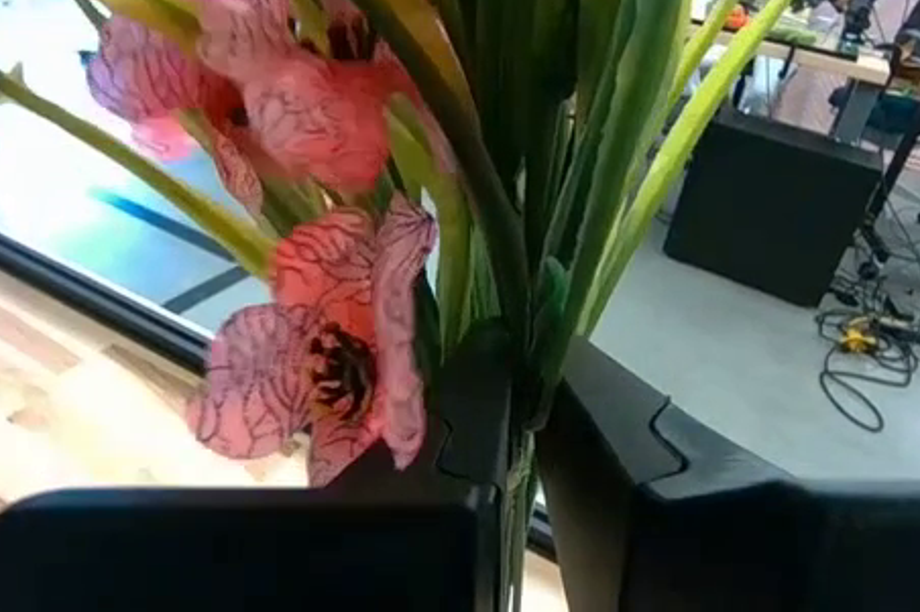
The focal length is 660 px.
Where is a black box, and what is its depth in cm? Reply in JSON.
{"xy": [778, 192], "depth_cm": 234.3}
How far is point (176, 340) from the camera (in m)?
0.482
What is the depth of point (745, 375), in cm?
205.4
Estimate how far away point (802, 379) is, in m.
2.078
